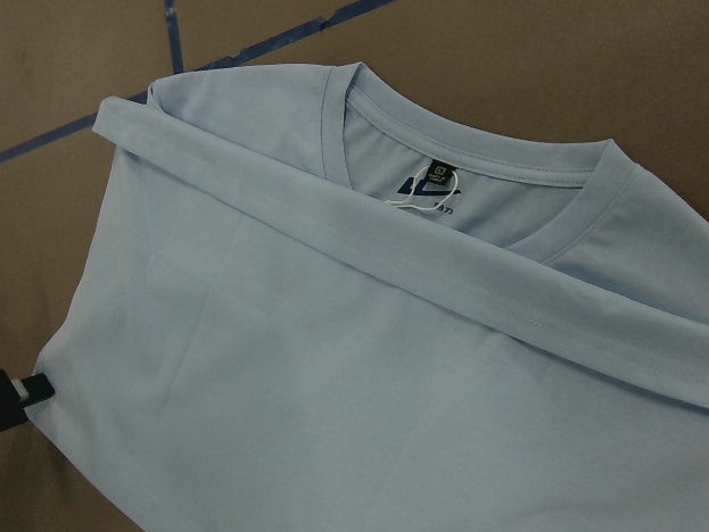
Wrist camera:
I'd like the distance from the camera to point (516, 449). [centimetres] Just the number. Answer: 29.4
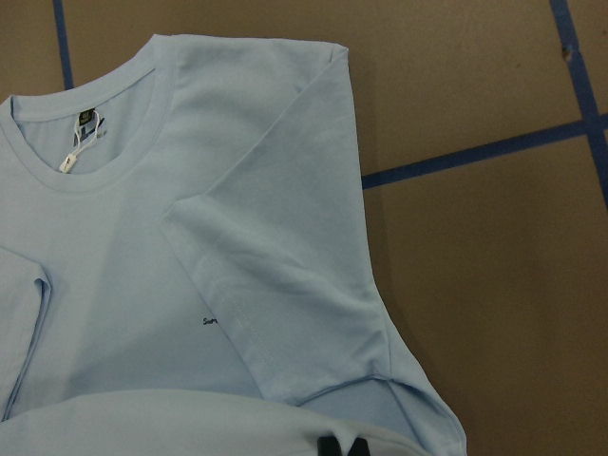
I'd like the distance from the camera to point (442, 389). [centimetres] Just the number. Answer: 29.8
